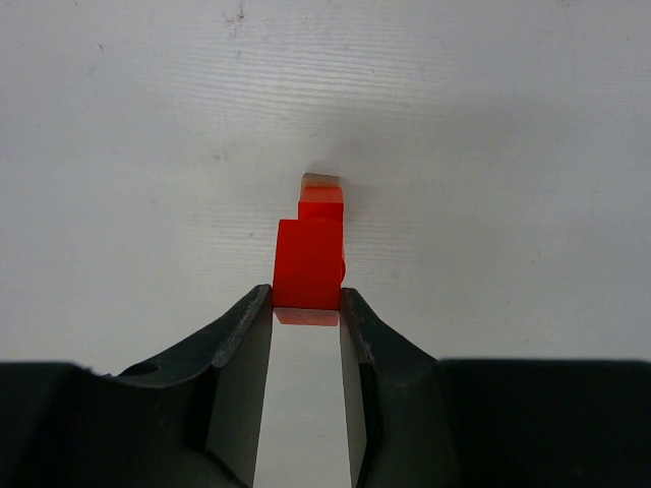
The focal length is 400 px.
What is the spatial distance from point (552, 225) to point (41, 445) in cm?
31.5

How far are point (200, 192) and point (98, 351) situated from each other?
0.566 feet

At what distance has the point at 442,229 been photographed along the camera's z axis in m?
0.29

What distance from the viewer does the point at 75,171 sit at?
0.29 m

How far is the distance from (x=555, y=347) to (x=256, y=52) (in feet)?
1.03

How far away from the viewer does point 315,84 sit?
0.26 meters

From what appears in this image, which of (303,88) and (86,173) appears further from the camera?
(86,173)

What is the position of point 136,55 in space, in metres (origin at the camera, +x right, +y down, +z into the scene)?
(-0.121, -0.128, 0.259)

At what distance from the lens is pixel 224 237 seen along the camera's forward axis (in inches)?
11.72

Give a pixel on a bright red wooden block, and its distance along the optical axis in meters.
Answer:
[307,262], 0.150 meters

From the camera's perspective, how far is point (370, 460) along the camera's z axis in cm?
6.8

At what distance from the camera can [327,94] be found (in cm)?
26.1

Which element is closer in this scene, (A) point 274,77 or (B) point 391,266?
(A) point 274,77

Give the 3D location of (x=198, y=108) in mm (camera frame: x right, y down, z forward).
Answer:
(-83, -96, 268)

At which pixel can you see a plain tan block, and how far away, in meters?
(322, 180), 0.271 meters

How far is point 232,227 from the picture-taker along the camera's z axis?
0.967 feet

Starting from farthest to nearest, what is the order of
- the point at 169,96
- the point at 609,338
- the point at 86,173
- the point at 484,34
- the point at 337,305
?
the point at 609,338, the point at 86,173, the point at 169,96, the point at 484,34, the point at 337,305

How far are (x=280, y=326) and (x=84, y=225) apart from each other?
16.9 cm

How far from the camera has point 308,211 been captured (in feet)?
0.69
